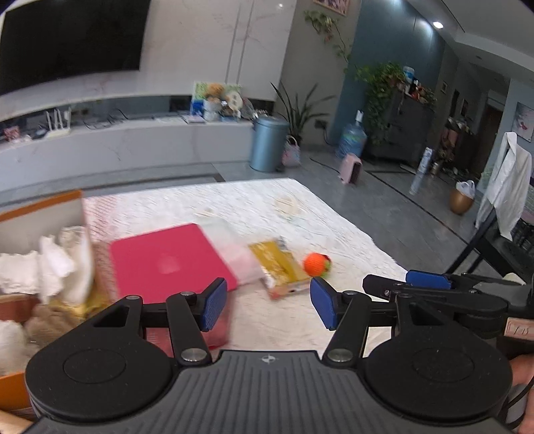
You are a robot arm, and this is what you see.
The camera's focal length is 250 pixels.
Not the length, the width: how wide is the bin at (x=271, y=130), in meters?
Roughly 0.228 meters.
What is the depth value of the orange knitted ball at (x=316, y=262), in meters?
Roughly 0.417 meters.
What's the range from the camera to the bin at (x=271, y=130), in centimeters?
Roughly 165.7 centimeters.
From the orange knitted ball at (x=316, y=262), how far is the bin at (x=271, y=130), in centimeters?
Roughly 143.2 centimeters.
